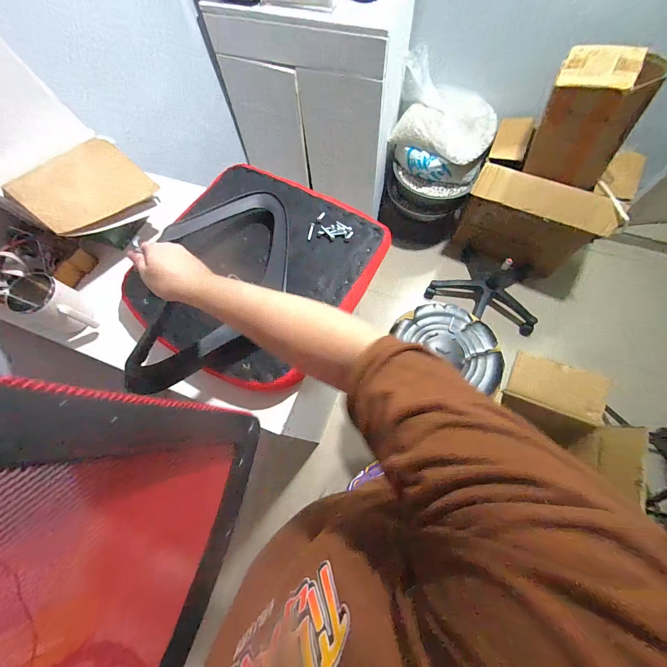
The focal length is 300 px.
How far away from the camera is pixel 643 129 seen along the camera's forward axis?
1.157 m

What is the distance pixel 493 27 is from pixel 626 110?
1.661ft

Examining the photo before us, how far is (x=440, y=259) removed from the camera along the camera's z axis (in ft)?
4.900

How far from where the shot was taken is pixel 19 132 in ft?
2.059

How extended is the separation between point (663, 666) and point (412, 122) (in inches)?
55.70

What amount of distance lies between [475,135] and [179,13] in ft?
3.513

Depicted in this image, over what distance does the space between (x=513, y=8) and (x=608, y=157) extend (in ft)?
1.856

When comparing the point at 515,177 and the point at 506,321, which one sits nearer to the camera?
the point at 515,177

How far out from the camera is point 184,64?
1.001 m

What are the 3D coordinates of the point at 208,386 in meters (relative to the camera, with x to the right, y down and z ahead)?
(-0.254, 0.108, 0.602)

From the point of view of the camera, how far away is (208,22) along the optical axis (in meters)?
0.943

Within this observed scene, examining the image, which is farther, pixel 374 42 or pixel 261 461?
pixel 261 461

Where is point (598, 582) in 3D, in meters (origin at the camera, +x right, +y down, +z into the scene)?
(0.106, 0.100, 0.119)

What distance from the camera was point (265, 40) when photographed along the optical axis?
0.957 m

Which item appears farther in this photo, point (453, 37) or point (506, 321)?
point (506, 321)

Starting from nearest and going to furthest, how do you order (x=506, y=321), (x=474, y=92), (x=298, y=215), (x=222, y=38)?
(x=298, y=215) < (x=222, y=38) < (x=474, y=92) < (x=506, y=321)

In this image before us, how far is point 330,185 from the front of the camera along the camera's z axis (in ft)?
4.126

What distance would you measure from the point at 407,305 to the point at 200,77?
1208 millimetres

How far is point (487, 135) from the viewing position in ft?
3.763

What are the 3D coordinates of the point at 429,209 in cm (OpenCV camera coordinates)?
(43.5, -55.9, 133.7)

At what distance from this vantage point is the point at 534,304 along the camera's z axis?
1454mm

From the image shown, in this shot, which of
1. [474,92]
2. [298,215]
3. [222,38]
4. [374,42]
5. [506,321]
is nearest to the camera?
[298,215]

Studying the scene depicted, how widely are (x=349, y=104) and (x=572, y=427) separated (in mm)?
1196
